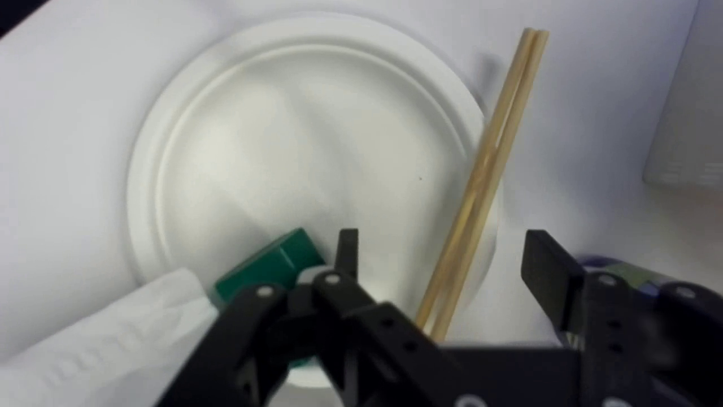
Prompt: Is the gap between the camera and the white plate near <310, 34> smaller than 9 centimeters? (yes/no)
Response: No

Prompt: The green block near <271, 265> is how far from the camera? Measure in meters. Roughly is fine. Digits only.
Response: 0.16

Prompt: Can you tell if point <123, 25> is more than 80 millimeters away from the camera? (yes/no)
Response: Yes

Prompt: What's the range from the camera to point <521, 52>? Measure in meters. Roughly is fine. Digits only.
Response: 0.20

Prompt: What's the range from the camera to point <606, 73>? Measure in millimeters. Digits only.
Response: 208

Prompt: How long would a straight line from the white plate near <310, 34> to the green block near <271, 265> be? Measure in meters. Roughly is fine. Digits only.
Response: 0.10

